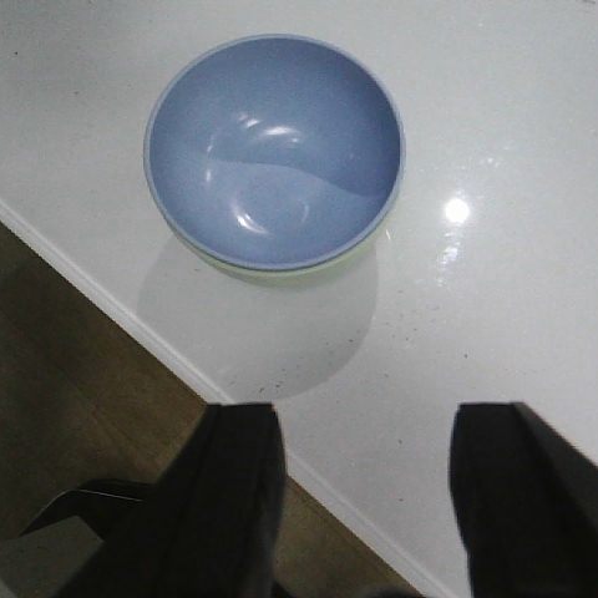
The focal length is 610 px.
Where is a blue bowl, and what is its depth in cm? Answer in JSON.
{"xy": [274, 148], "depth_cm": 38.2}
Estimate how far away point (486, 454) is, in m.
0.094
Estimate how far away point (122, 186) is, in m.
0.399
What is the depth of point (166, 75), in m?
0.439
